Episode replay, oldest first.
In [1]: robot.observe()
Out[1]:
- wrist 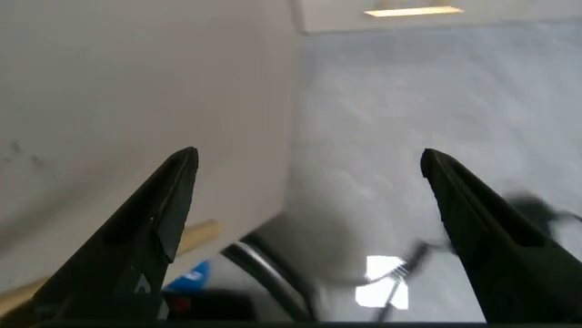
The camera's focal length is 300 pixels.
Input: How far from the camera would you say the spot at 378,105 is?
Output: approximately 29.2 inches
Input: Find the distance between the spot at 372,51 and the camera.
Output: approximately 29.5 inches
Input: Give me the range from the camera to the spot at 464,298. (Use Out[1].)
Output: approximately 27.1 inches
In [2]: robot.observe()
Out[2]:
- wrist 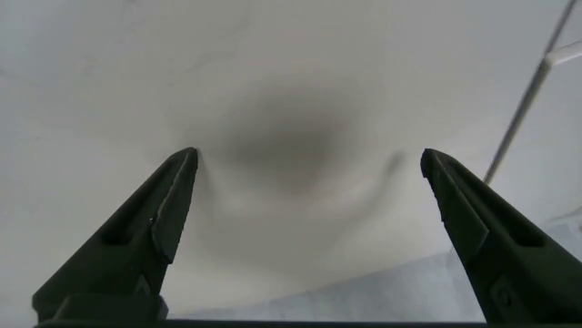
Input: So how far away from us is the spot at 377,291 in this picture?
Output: approximately 23.8 inches
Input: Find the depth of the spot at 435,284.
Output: approximately 22.4 inches
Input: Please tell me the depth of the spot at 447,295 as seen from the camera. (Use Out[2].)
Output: approximately 21.9 inches
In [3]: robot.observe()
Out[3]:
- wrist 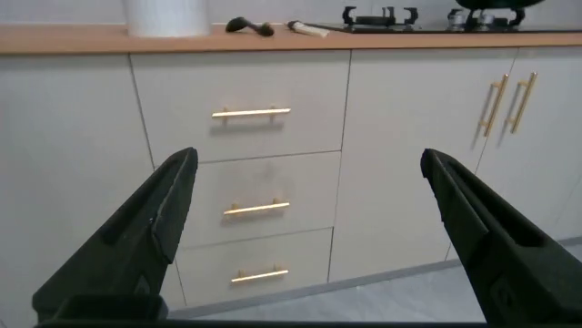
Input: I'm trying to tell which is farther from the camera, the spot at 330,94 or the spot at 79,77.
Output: the spot at 330,94
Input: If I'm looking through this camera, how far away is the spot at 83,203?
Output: approximately 25.0 inches
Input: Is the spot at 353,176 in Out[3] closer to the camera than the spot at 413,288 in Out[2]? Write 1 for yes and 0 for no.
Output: 0
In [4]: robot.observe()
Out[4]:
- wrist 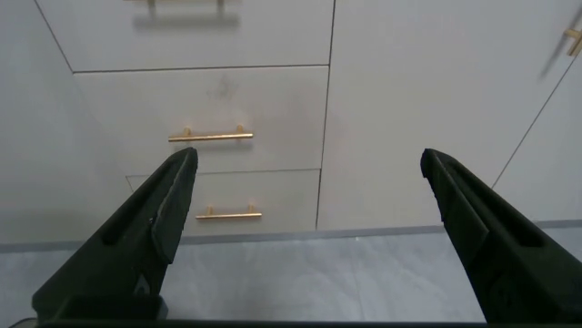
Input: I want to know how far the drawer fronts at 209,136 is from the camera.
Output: approximately 22.2 inches
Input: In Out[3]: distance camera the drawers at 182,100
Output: approximately 22.8 inches
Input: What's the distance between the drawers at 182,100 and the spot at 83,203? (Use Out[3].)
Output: approximately 12.4 inches
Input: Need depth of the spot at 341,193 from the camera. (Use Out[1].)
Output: approximately 29.3 inches
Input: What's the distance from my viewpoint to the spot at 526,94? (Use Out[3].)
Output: approximately 30.2 inches
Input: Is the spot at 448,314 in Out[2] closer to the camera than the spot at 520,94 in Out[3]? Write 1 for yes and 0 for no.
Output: 1
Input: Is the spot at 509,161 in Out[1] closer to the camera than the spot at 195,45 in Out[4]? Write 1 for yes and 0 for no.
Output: 0
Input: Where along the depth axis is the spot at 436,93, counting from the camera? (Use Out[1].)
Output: approximately 28.5 inches
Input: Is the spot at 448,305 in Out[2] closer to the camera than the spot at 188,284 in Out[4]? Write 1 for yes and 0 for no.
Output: 1
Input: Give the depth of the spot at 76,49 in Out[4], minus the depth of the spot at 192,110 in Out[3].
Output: -5.4 inches
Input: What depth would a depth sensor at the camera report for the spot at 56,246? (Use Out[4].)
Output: approximately 33.2 inches
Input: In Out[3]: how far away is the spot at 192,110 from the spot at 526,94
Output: approximately 32.6 inches
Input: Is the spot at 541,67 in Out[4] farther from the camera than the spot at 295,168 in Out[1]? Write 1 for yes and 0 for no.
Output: 0
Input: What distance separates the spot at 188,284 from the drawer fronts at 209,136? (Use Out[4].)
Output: approximately 16.6 inches
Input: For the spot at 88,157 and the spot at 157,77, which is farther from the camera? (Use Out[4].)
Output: the spot at 88,157
